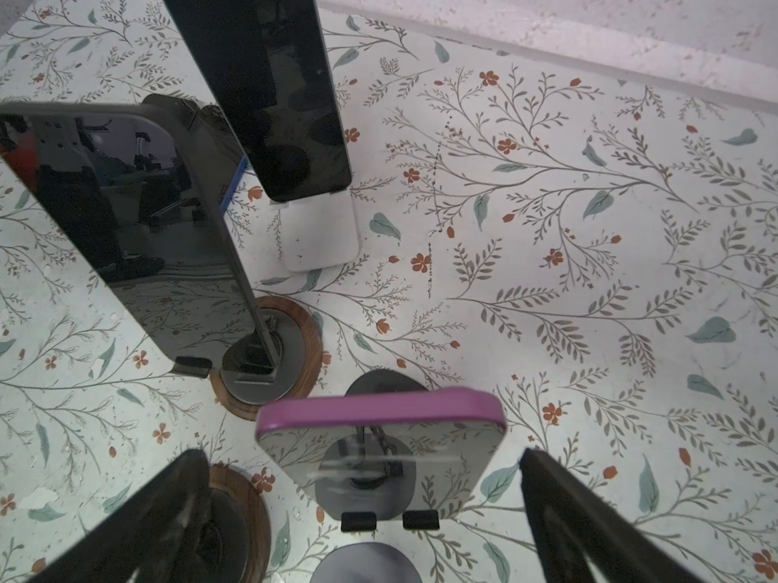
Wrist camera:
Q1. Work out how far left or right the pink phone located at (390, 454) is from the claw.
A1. 0.9 cm right

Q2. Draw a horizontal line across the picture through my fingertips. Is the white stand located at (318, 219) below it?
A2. no

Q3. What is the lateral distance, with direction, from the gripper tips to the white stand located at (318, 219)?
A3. 3.9 cm left

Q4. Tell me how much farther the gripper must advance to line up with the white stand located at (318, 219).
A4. approximately 22.3 cm

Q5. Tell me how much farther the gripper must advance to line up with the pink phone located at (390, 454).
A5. approximately 0.8 cm

